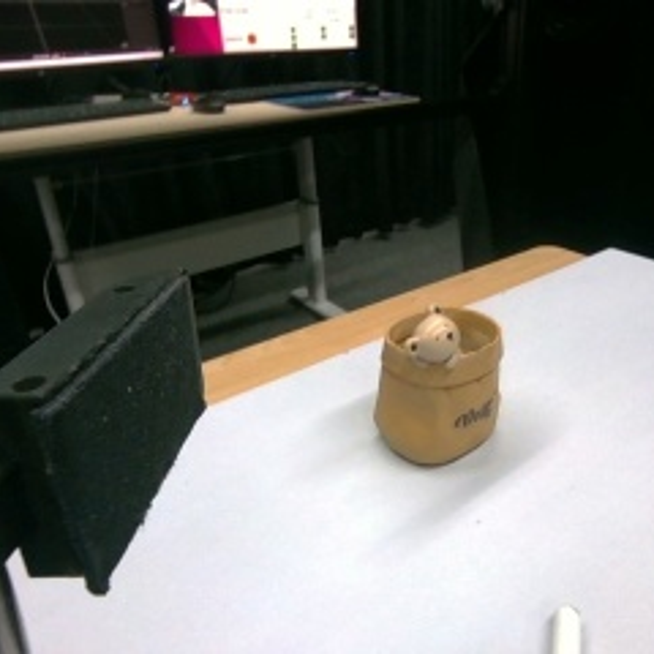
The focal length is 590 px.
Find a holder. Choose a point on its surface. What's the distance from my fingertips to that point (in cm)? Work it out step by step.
Where the fingertips would meet: at (452, 337), depth ≈ 11.2 cm
Holder: at (442, 391), depth ≈ 35.9 cm
Forward = object depth - fingertip depth = 35.9 - 11.2 = 24.7 cm
Right of the fingertips ≈ 1.6 cm
Down from the fingertips ≈ 3.7 cm
Straight-line distance = √(forward² + right² + down²) = √(24.7² + 1.6² + 3.7²) = 25.0 cm
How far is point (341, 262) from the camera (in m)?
2.43
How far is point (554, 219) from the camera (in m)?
1.41
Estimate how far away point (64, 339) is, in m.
0.08
